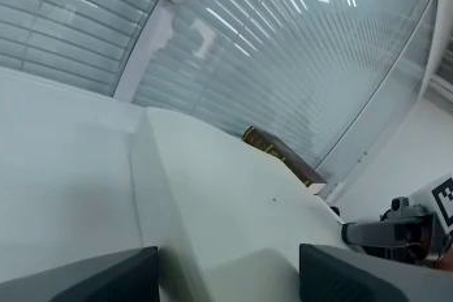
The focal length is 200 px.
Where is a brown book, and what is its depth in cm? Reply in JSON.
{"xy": [254, 136], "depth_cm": 52.7}
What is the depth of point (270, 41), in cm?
41.8
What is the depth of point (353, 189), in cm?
289.0
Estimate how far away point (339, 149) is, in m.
1.210
